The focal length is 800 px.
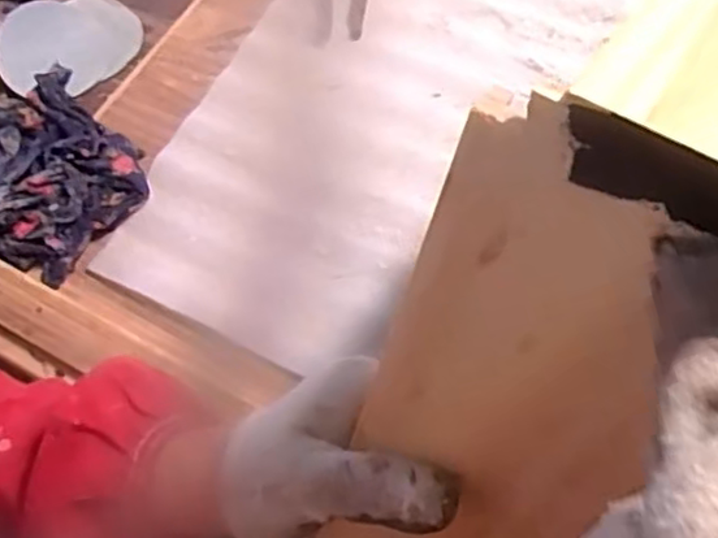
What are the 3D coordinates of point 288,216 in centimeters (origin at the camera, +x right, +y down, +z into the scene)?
(-6.7, -5.0, 74.8)

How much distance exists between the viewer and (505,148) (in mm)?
197

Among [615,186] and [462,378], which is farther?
[462,378]

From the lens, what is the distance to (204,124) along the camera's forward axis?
788mm

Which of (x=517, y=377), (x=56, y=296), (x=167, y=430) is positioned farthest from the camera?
(x=56, y=296)

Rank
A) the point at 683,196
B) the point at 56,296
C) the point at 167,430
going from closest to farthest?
the point at 683,196 → the point at 167,430 → the point at 56,296

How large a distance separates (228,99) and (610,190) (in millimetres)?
664

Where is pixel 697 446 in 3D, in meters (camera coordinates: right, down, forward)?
(0.066, 0.035, 0.157)

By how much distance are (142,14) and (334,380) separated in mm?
697

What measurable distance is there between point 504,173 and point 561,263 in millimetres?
29

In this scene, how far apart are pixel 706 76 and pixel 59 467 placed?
28.5 cm

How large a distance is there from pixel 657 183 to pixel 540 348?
0.210 ft

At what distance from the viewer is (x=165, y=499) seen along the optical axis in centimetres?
34.2

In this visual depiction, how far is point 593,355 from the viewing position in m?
0.219

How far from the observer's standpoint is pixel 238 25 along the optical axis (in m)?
0.852

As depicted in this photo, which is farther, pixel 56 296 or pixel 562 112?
pixel 56 296

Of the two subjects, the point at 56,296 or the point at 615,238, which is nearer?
the point at 615,238

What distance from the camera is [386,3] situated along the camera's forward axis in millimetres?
874

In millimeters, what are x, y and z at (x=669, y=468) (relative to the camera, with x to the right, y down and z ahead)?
(61, 39, 157)

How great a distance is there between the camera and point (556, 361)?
0.227 meters

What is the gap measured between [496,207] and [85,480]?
22.2cm

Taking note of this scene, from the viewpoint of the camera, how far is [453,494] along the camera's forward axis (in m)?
0.271

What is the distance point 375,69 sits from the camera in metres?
0.831
